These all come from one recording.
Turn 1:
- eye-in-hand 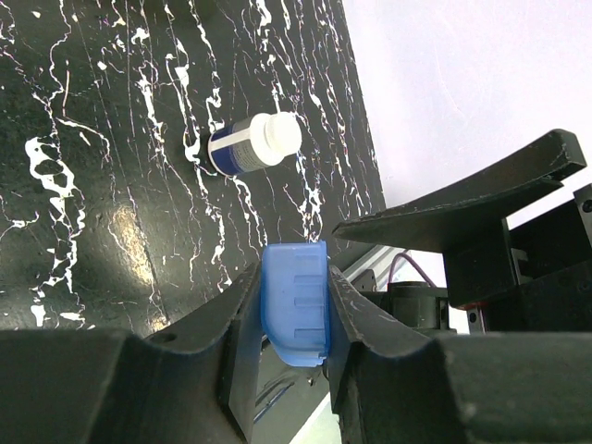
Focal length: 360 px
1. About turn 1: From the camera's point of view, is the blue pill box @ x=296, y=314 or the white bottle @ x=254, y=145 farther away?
the white bottle
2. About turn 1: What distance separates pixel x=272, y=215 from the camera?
43.5 cm
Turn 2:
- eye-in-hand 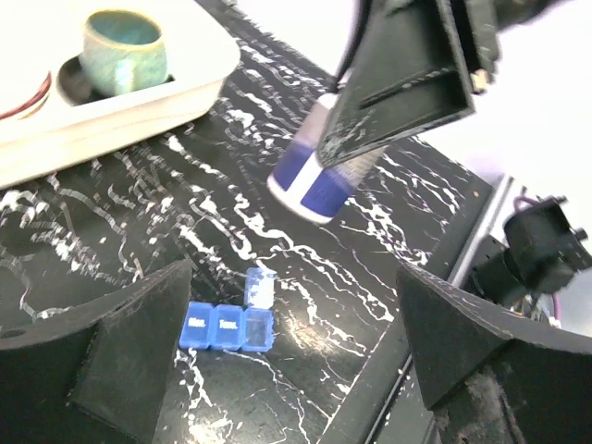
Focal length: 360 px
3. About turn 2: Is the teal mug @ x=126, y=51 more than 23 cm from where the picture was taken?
yes
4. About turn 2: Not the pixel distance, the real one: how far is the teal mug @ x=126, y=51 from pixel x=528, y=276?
53.1 cm
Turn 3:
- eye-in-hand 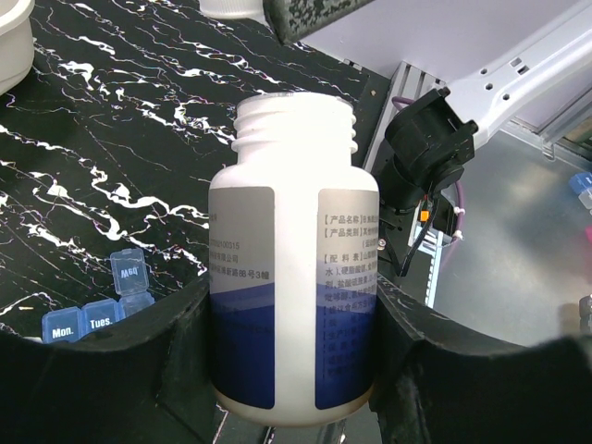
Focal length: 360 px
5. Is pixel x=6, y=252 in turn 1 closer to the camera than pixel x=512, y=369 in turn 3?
no
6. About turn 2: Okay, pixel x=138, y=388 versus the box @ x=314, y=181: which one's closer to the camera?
pixel x=138, y=388
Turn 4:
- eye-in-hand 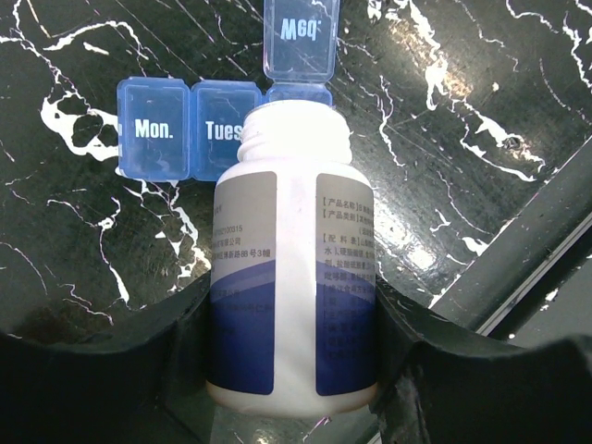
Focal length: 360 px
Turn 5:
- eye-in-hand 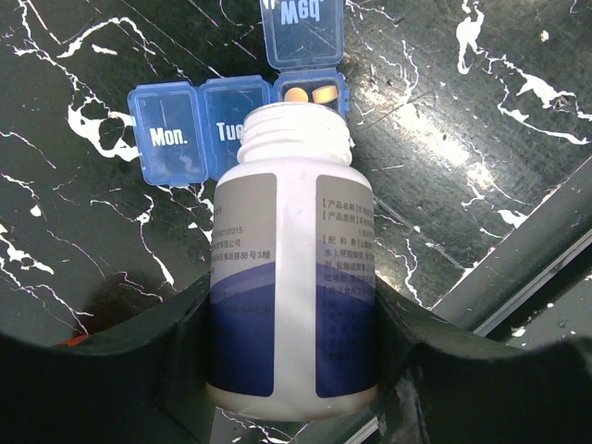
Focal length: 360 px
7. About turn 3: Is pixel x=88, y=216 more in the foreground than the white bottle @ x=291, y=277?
no
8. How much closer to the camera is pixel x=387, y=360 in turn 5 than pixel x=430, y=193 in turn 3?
33.8 cm
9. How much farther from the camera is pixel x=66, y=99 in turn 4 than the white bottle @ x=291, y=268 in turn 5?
6.9 cm
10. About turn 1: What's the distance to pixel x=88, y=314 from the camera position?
25.9 cm
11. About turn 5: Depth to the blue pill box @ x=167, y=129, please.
14.3 cm
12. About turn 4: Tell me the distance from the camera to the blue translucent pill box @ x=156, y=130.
14.2 cm
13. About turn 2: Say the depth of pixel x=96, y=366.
8.0 cm
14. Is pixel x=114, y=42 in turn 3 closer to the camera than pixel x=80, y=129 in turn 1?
no
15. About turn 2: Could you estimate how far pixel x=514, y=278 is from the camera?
42.8 cm
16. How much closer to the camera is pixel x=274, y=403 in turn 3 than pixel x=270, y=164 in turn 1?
25.4 cm
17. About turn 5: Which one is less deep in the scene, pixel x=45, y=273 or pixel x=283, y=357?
pixel x=283, y=357
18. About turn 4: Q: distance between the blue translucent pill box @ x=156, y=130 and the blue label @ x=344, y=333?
11.0 cm
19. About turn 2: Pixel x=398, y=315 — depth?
42.7 cm
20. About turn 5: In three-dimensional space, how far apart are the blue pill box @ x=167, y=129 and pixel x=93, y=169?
5.8 cm
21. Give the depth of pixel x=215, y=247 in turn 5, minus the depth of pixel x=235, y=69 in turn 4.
-5.8 cm
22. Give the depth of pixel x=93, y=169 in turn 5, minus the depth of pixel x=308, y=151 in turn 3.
7.7 cm
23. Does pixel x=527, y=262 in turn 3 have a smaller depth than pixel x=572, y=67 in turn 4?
no
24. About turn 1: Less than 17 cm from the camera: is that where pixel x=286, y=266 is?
yes
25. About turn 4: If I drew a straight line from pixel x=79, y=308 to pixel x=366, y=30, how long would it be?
18.8 cm
